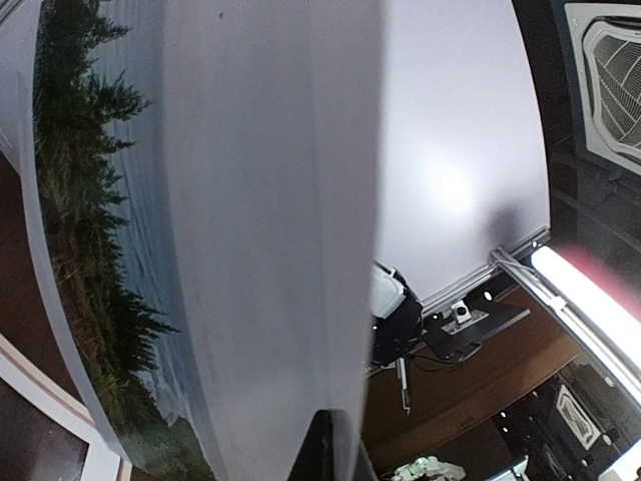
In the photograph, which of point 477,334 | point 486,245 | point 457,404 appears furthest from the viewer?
point 457,404

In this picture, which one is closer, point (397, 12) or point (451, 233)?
point (397, 12)

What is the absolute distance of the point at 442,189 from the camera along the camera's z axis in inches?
26.61

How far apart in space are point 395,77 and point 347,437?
1.931ft

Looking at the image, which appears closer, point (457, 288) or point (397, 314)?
point (397, 314)

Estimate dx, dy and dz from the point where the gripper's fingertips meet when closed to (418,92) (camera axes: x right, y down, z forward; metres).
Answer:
(0.163, -0.343, 0.466)

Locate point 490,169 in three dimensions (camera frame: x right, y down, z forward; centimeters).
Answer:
(36.4, -18.2, 68.7)

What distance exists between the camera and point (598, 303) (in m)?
0.538

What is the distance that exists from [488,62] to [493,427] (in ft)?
10.320

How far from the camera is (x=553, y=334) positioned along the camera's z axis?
2.478 metres

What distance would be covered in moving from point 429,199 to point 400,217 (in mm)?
74

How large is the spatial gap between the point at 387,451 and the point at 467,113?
289.7 centimetres

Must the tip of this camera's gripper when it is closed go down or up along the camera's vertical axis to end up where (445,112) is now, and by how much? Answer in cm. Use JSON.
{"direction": "up", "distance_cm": 32.1}

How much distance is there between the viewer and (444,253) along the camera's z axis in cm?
76.4

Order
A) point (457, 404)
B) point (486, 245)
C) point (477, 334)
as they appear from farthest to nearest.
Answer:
point (457, 404)
point (486, 245)
point (477, 334)

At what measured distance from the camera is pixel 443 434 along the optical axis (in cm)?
252.9

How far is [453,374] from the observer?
2.698m

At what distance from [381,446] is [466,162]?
109.84 inches

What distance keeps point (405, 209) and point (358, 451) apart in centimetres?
63.7

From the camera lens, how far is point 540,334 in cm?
252.5

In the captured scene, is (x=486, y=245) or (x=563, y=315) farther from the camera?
(x=486, y=245)

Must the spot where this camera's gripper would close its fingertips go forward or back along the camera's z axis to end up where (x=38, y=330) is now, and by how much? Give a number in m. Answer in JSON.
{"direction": "forward", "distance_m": 0.229}

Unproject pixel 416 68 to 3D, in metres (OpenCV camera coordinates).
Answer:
(0.157, -0.328, 0.535)

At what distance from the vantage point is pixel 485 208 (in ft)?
2.417

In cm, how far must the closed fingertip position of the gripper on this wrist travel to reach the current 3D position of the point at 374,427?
312.4

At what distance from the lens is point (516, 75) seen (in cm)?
59.3

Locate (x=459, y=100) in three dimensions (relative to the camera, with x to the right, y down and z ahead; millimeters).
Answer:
(257, -295, 587)
